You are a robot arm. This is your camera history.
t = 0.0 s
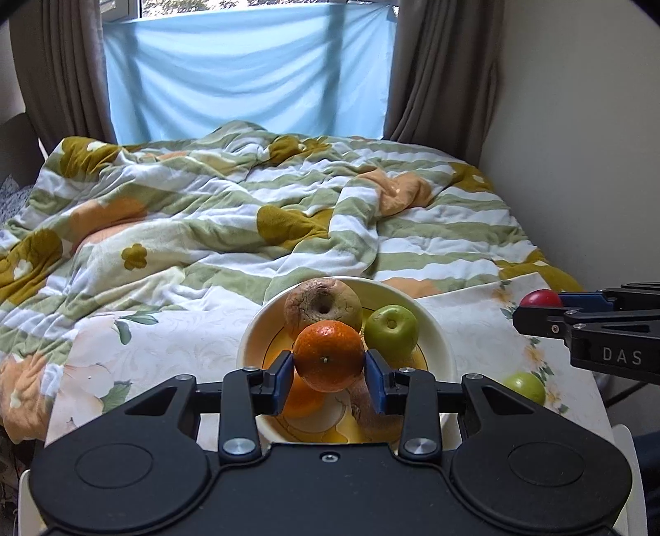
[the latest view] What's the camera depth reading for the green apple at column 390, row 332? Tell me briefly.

About 26.8cm from the camera.

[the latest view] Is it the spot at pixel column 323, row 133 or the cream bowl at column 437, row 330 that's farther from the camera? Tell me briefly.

The spot at pixel column 323, row 133, it's more distant.

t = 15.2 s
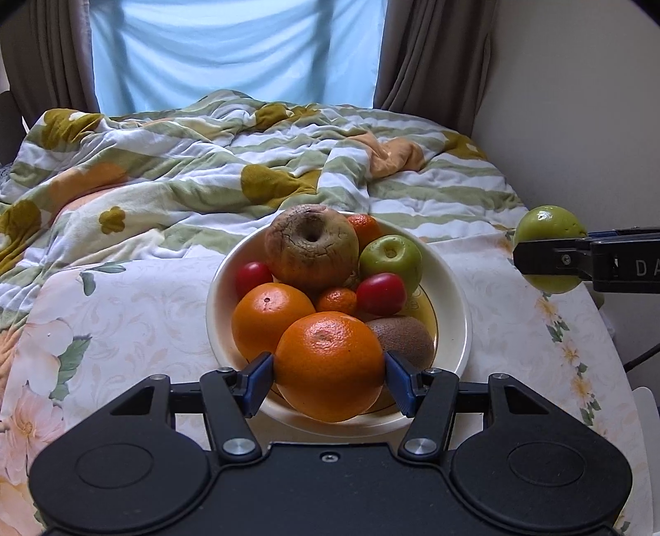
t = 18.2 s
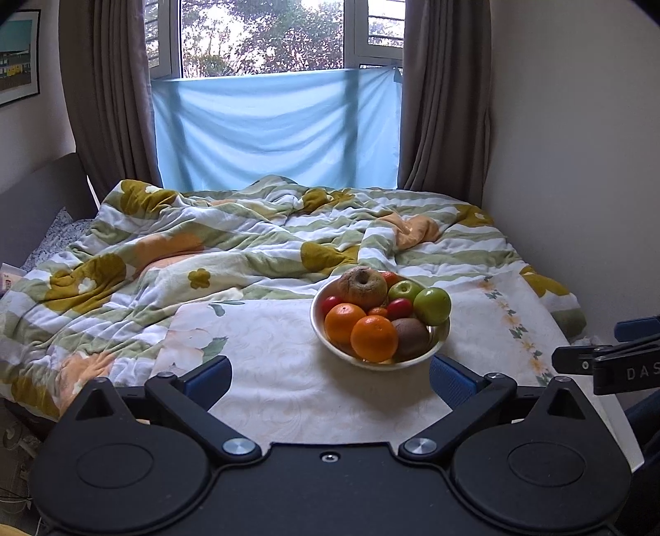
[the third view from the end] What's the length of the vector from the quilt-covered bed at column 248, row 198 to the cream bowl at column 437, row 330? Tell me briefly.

It comes to 57.8cm.

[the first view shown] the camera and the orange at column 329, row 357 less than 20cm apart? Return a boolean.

true

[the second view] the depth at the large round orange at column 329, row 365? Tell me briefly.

12.6cm or so.

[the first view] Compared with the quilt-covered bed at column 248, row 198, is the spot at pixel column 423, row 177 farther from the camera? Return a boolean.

true

